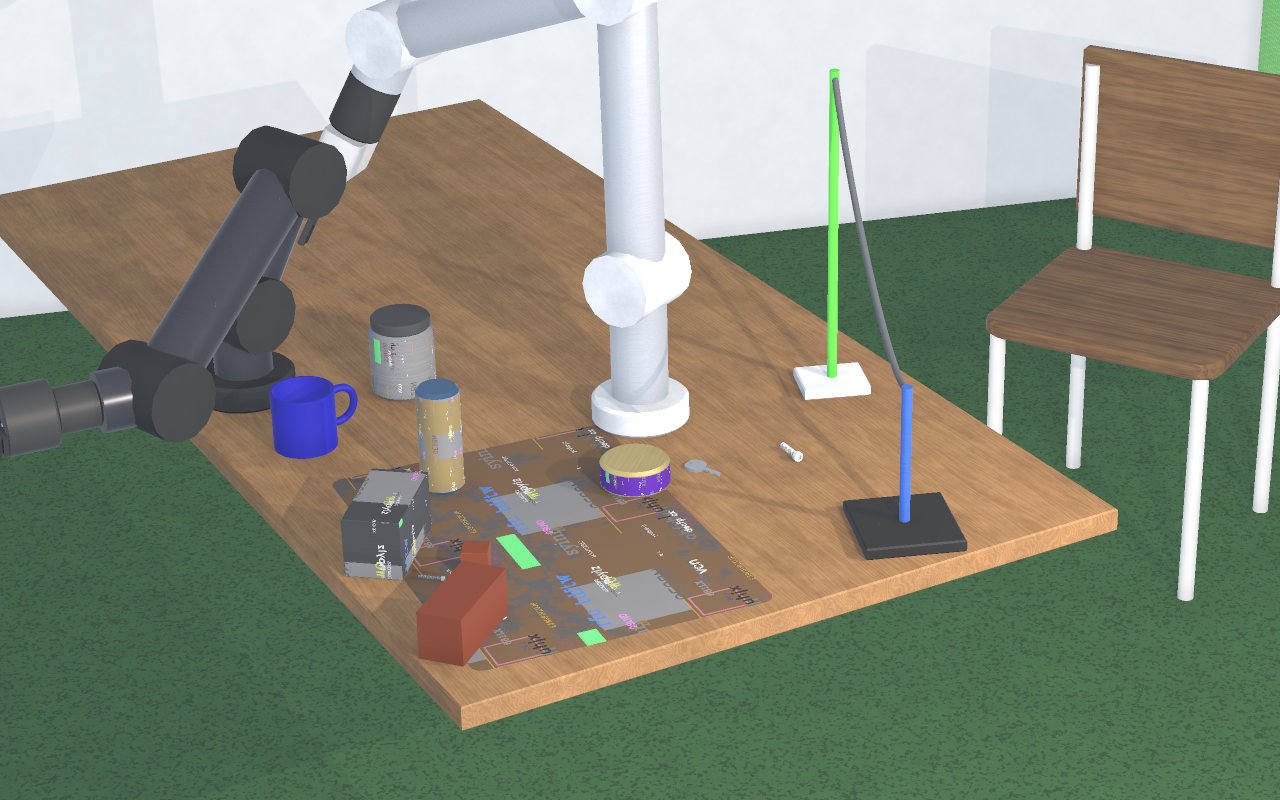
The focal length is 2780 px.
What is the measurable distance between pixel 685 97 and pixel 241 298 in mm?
3028

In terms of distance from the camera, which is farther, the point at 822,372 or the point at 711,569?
the point at 822,372

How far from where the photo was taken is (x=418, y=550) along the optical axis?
3.216 m

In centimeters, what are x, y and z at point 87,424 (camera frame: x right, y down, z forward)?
(-65.8, 2.9, 330.5)

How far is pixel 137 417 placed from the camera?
331.1cm

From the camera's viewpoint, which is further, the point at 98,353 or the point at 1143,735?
the point at 98,353

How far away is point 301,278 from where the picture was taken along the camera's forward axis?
3.959 m

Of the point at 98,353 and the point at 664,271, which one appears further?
the point at 98,353

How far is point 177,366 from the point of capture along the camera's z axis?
3.297 meters

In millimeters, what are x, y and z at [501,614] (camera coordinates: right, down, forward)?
(-153, 237, 3064)

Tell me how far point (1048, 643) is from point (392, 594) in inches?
77.06

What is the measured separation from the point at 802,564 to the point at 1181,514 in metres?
2.215

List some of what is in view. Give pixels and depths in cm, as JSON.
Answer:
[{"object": "jar", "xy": [400, 350], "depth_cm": 354.5}, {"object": "box", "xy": [386, 524], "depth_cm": 312.7}]

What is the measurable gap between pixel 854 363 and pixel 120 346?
3.105 feet

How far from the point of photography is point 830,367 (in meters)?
3.578

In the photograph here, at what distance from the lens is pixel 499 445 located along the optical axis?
3.461 metres

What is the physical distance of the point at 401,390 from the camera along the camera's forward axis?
3.569 meters

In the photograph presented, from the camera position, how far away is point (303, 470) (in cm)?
341.1
